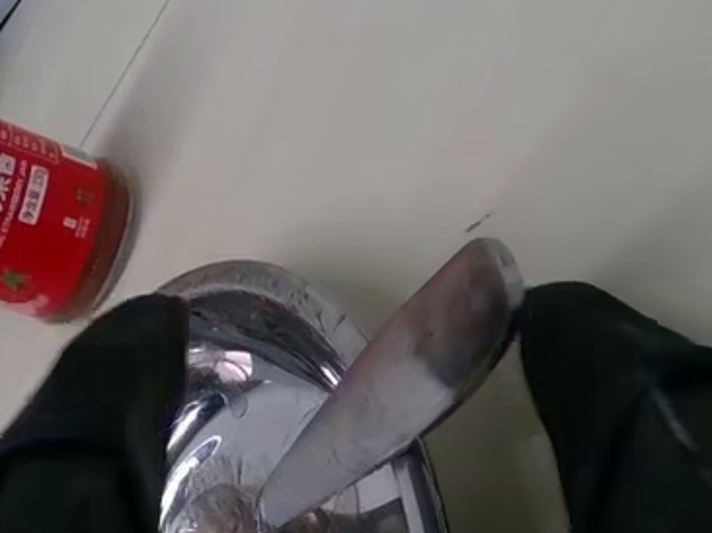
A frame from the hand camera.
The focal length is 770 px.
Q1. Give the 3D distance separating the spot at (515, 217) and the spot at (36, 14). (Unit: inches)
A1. 15.2

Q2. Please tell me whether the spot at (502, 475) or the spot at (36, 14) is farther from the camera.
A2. spot at (36, 14)

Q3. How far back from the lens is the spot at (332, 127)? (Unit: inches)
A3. 6.9

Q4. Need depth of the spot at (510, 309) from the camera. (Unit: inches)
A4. 3.3

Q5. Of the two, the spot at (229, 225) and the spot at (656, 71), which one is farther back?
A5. spot at (229, 225)

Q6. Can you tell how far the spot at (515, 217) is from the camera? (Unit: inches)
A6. 5.1

